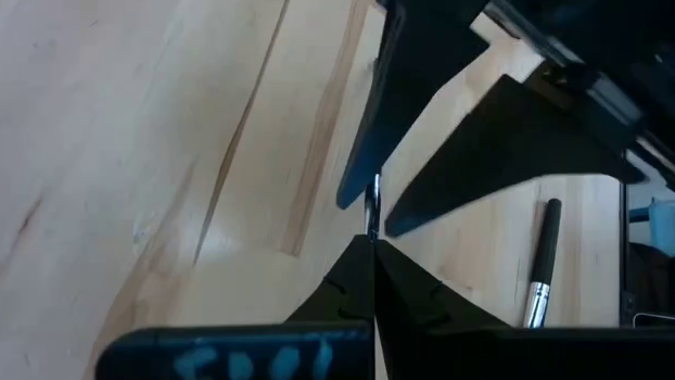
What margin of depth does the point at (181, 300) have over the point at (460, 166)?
~0.02 m.
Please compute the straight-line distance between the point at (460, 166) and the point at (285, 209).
~0.08 m.
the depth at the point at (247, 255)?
~0.15 m.
